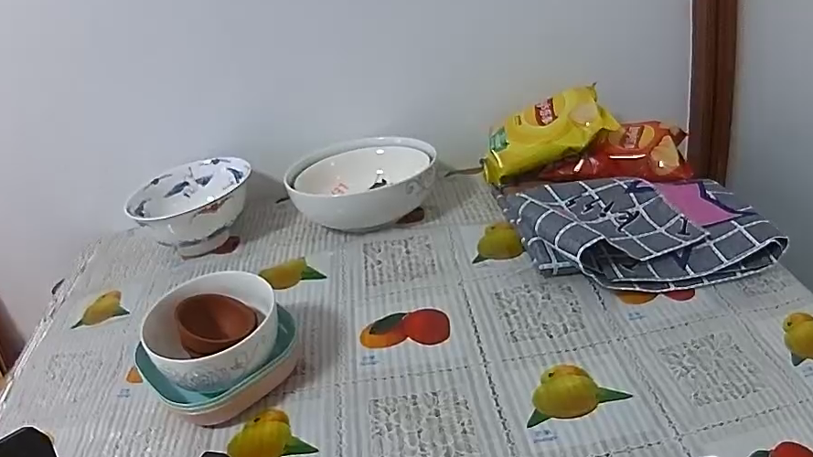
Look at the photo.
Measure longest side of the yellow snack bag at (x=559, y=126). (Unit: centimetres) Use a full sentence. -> Measured along its longest side, the yellow snack bag at (x=559, y=126) is about 16.5cm.
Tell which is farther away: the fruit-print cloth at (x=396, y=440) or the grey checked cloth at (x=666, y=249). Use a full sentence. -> When the fruit-print cloth at (x=396, y=440) and the grey checked cloth at (x=666, y=249) are compared by camera distance, the farther is the grey checked cloth.
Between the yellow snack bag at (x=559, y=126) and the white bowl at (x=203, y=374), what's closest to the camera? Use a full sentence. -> Looking at the yellow snack bag at (x=559, y=126) and the white bowl at (x=203, y=374), the camera sits closer to the white bowl.
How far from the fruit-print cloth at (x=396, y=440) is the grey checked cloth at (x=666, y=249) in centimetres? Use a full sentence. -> The straight-line distance between the grey checked cloth at (x=666, y=249) and the fruit-print cloth at (x=396, y=440) is 32.3cm.
